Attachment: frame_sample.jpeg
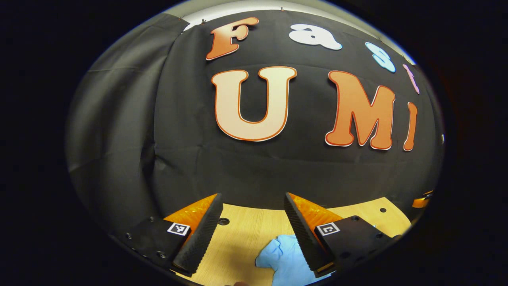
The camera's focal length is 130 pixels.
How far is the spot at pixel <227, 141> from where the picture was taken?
19.4 inches or so.

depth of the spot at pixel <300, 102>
I'd say 15.3 inches.

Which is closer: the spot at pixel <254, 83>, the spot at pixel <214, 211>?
Closer: the spot at pixel <214, 211>

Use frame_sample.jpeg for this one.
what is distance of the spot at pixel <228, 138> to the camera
I'd estimate 19.3 inches.

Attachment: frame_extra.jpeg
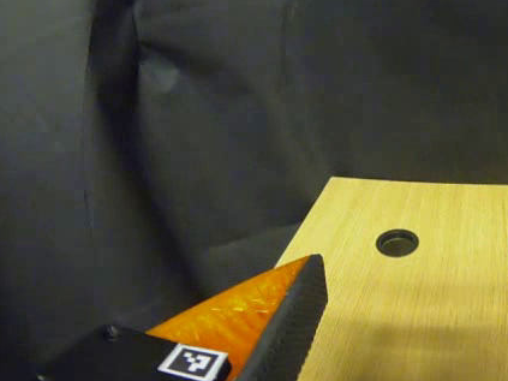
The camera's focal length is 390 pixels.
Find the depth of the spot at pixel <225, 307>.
About 5.0 inches.

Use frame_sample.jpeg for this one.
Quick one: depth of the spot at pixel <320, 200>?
It's roughly 17.6 inches from the lens.

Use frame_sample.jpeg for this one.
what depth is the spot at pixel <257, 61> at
Looks like 16.5 inches.

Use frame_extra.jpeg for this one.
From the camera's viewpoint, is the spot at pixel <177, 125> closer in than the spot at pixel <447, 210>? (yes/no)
no

